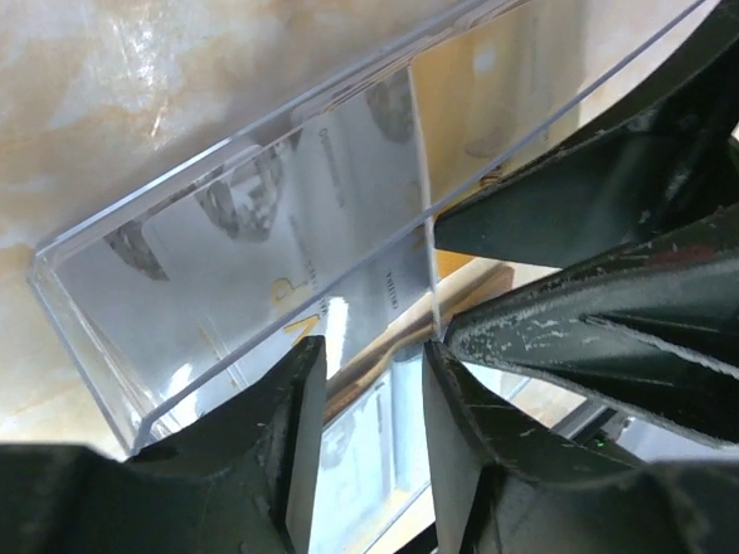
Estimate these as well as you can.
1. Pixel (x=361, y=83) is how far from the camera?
That's 0.156 m.
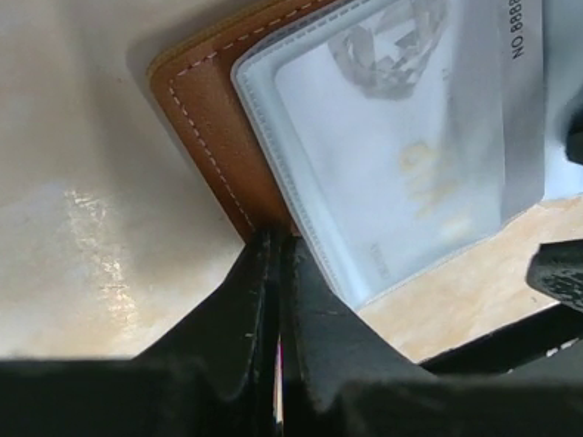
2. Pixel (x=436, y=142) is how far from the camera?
That's 0.139 m.
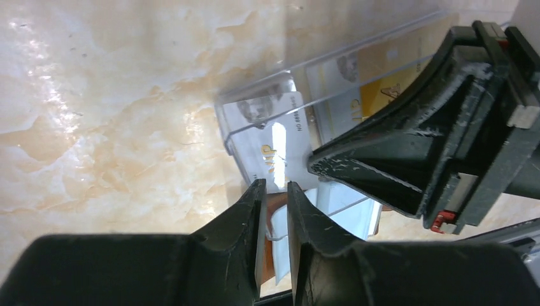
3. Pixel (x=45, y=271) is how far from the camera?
That's 0.031 m.
